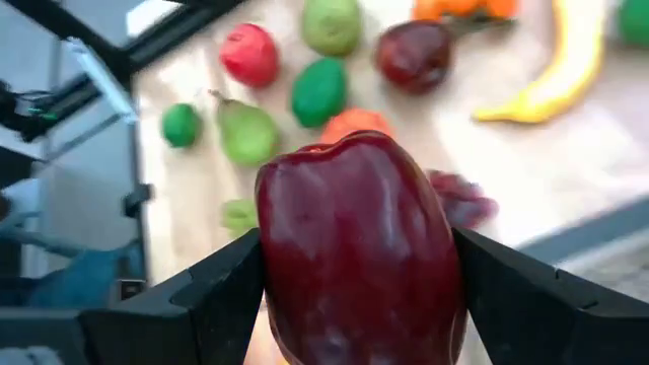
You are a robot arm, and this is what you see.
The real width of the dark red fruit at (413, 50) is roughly 0.08m.
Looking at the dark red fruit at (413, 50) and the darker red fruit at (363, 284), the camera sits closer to the darker red fruit.
